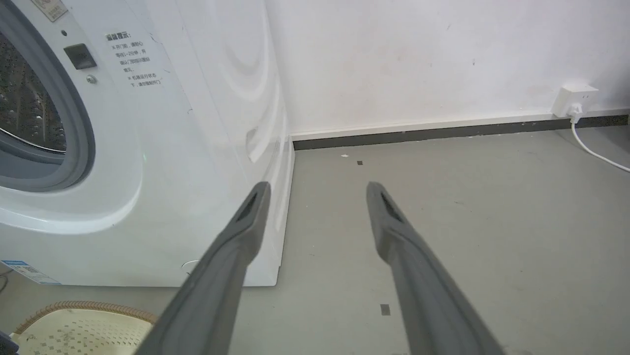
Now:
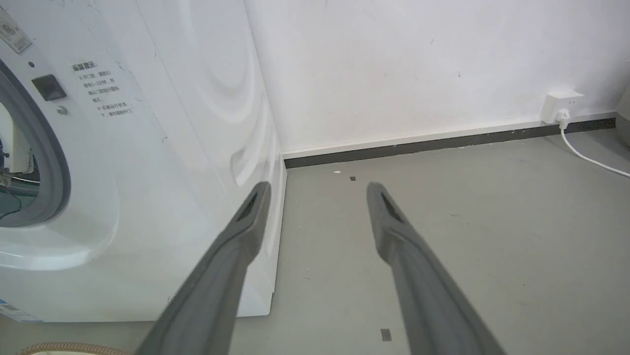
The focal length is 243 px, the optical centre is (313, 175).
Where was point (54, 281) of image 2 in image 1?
[74, 245]
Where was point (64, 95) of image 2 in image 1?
[94, 65]
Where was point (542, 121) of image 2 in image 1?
[554, 114]
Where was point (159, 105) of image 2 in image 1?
[185, 77]
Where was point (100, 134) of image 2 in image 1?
[129, 104]
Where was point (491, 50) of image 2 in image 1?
[508, 38]
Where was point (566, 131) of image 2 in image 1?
[577, 126]
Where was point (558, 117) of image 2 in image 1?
[570, 111]
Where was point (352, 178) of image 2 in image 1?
[359, 162]
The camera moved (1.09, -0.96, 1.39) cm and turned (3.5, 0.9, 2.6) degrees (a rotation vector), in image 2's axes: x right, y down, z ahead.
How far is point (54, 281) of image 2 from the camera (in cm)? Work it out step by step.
Same point in image 1: (74, 245)
Lens distortion: too large to triangulate
Depth ≈ 38.3 cm
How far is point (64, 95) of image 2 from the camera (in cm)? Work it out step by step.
Same point in image 1: (94, 65)
Lens distortion: too large to triangulate
Depth ≈ 21.6 cm
